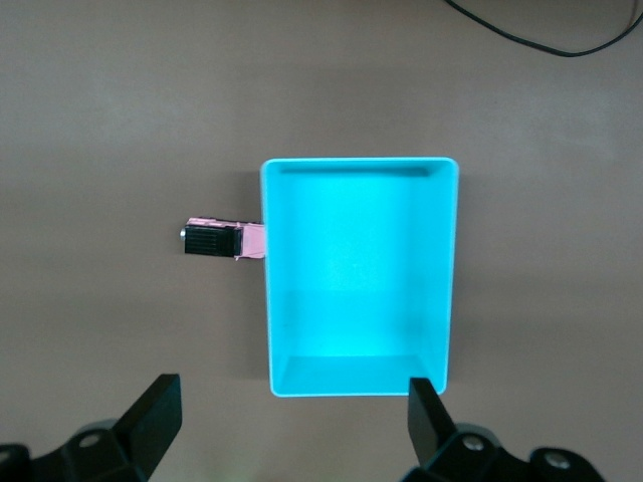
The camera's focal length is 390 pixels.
how far is it the point at (505, 213) to the point at (488, 341)
I need it in inches. Digits only.
Answer: 8.2
Looking at this photo, what's the depth of the point at (505, 213)? I need it in inches. Digits only.
Answer: 23.4
For the point at (247, 362) and the point at (275, 344), whose distance to the camera is larger?
Answer: point at (247, 362)
